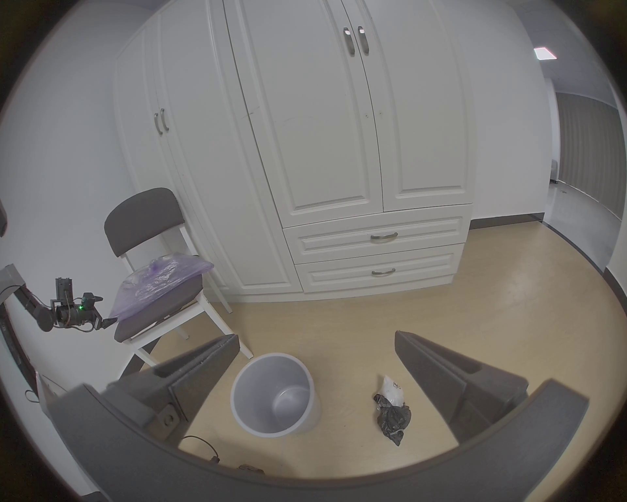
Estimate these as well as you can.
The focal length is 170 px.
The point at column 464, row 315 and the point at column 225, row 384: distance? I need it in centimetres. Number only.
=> 110.3
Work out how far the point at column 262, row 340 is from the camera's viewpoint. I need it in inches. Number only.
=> 29.4
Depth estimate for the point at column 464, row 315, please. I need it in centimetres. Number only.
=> 58.1
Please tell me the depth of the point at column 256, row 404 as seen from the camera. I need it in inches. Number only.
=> 15.8
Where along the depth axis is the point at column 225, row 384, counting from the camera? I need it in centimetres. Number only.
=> 56.0
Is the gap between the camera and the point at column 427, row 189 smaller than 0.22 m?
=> no
